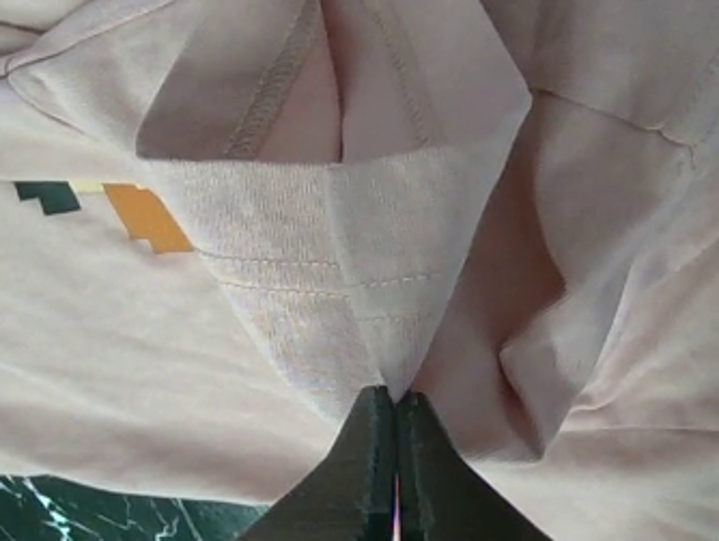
From this vantage point, how far off is the spot at pixel (651, 371)? A rough figure will do. ~28 cm
So is the spot at pixel (270, 1) further from the camera than 9 cm, would you say? True or false? true
The spot at pixel (565, 205) is how far from the camera? A rough figure will do. ~19 cm
Who's closer to the camera, the spot at pixel (24, 70) or the spot at pixel (382, 5)? the spot at pixel (382, 5)
The spot at pixel (24, 70) from the spot at pixel (565, 205), distance? A rough figure will do. ~16 cm
How far back from the lens is the spot at pixel (573, 236)? A rough figure will do. ~19 cm
